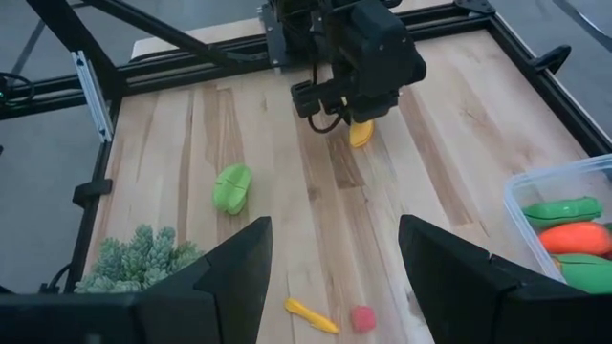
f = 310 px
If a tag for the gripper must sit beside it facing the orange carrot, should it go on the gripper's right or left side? right
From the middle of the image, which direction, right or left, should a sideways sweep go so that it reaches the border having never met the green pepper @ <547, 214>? left
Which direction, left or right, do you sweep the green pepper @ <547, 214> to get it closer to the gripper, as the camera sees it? left
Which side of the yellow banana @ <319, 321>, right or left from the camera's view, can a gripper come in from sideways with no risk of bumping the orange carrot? left
